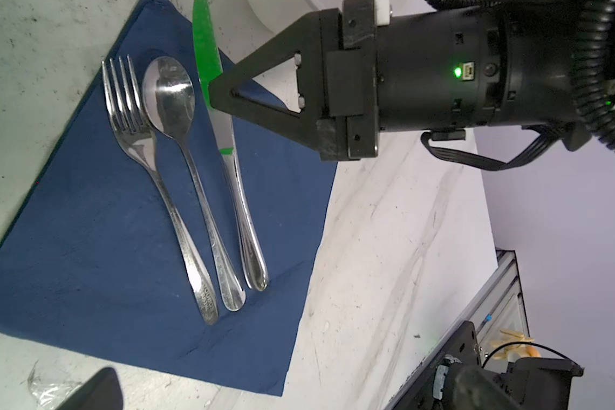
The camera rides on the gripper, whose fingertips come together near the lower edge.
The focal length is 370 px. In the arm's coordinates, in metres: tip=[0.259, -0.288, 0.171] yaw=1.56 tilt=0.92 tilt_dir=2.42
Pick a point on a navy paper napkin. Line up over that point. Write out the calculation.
Navy paper napkin: at (84, 285)
Where the gripper would land: (111, 319)
Offset right in the picture ≈ -0.015 m
Offset up in the picture ≈ 0.018 m
Picture right, in the arm's axes = (cos(yaw), sin(yaw)) = (cos(1.56), sin(1.56)) = (0.011, 1.000)
Picture up, in the arm's axes = (-sin(yaw), cos(yaw)) = (-1.000, 0.011)
Move = offset right × picture right + offset up × picture up = -0.015 × (0.011, 1.000) + 0.018 × (-1.000, 0.011) = (-0.018, -0.015) m
Target = tip + move = (0.259, -0.288) + (-0.018, -0.015) = (0.241, -0.303) m
Length of the move = √((-0.018)² + (-0.015)²) = 0.023 m
Lined up to begin with (within 0.02 m)? 0.023 ≥ 0.02, so no
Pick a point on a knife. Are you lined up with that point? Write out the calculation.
Knife: at (206, 54)
Where the gripper would land: (111, 319)
Offset right in the picture ≈ 0.034 m
Offset up in the picture ≈ 0.149 m
Picture right, in the arm's axes = (cos(yaw), sin(yaw)) = (cos(1.56), sin(1.56)) = (0.011, 1.000)
Picture up, in the arm's axes = (-sin(yaw), cos(yaw)) = (-1.000, 0.011)
Move = offset right × picture right + offset up × picture up = 0.034 × (0.011, 1.000) + 0.149 × (-1.000, 0.011) = (-0.149, 0.036) m
Target = tip + move = (0.259, -0.288) + (-0.149, 0.036) = (0.110, -0.252) m
Length of the move = √((-0.149)² + 0.036²) = 0.153 m
Lined up (within 0.02 m)? 0.153 ≥ 0.02, so no
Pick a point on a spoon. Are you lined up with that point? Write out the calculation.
Spoon: at (167, 87)
Where the gripper would land: (111, 319)
Offset right in the picture ≈ 0.018 m
Offset up in the picture ≈ 0.129 m
Picture right, in the arm's axes = (cos(yaw), sin(yaw)) = (cos(1.56), sin(1.56)) = (0.011, 1.000)
Picture up, in the arm's axes = (-sin(yaw), cos(yaw)) = (-1.000, 0.011)
Move = offset right × picture right + offset up × picture up = 0.018 × (0.011, 1.000) + 0.129 × (-1.000, 0.011) = (-0.129, 0.019) m
Target = tip + move = (0.259, -0.288) + (-0.129, 0.019) = (0.130, -0.269) m
Length of the move = √((-0.129)² + 0.019²) = 0.130 m
Lined up (within 0.02 m)? 0.130 ≥ 0.02, so no
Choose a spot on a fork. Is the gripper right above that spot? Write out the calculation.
Fork: at (131, 125)
Where the gripper would land: (111, 319)
Offset right in the picture ≈ 0.001 m
Offset up in the picture ≈ 0.105 m
Picture right, in the arm's axes = (cos(yaw), sin(yaw)) = (cos(1.56), sin(1.56)) = (0.011, 1.000)
Picture up, in the arm's axes = (-sin(yaw), cos(yaw)) = (-1.000, 0.011)
Move = offset right × picture right + offset up × picture up = 0.001 × (0.011, 1.000) + 0.105 × (-1.000, 0.011) = (-0.105, 0.002) m
Target = tip + move = (0.259, -0.288) + (-0.105, 0.002) = (0.154, -0.286) m
Length of the move = √((-0.105)² + 0.002²) = 0.105 m
Lined up (within 0.02 m)? 0.105 ≥ 0.02, so no
